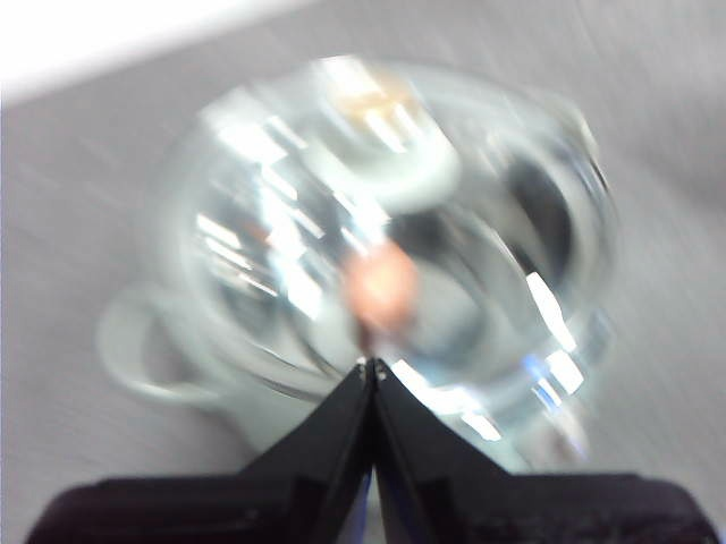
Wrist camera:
What's the range from the camera to the surface at <27, 407>? Answer: About 0.394 m
How far does the camera sit from the surface at <473, 302>? Answer: About 0.366 m
Say the depth of the surface at <383, 353>. Answer: About 0.342 m
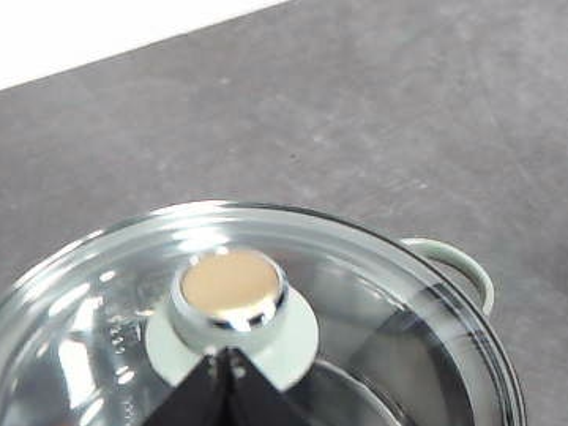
What's the range from the camera to the surface at <202, 87>? Answer: About 0.764 m
How far does the camera sit from the surface at <59, 234>? Answer: About 0.579 m
Say the depth of the surface at <287, 134>. Answer: About 0.696 m
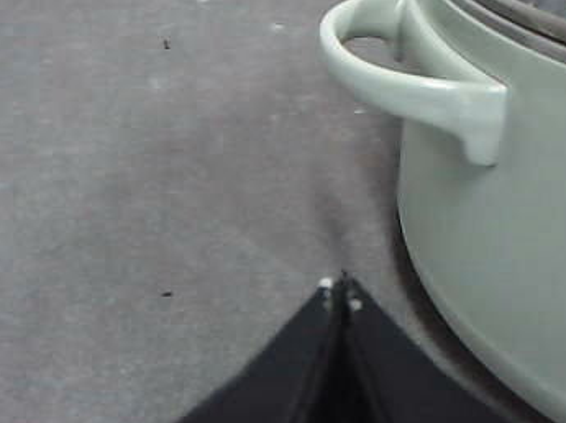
What's the range from the camera to the surface at <527, 30>? Answer: About 0.178 m
How far does the camera sit from the surface at <279, 323>? Answer: About 0.297 m
Say the depth of the surface at <219, 127>. Answer: About 0.419 m
